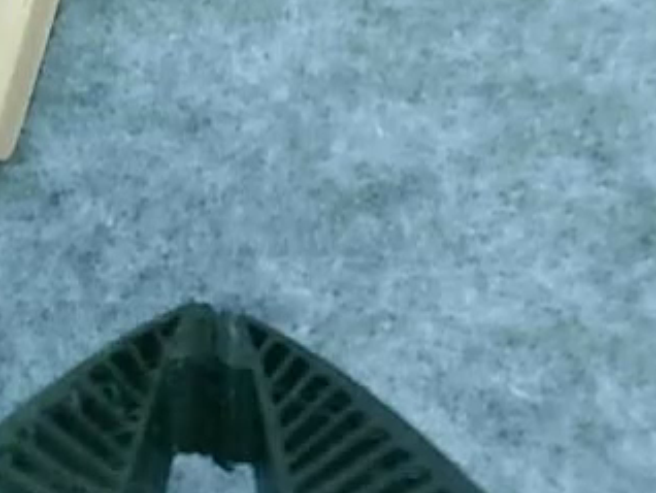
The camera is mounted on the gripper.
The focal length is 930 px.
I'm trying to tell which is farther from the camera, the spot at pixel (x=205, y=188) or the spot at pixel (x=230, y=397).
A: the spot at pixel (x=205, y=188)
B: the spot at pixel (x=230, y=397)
A
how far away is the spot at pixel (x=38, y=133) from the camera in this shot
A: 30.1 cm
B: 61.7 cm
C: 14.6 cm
C
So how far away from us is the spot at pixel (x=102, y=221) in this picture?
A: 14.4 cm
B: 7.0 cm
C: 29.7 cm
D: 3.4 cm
A
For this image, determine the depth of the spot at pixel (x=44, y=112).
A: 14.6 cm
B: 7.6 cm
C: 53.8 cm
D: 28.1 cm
A
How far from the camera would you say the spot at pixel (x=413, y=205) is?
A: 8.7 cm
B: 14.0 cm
B
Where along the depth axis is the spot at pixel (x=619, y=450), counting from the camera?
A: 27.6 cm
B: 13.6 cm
B
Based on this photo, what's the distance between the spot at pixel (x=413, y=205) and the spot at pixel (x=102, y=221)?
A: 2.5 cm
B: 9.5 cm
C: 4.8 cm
C
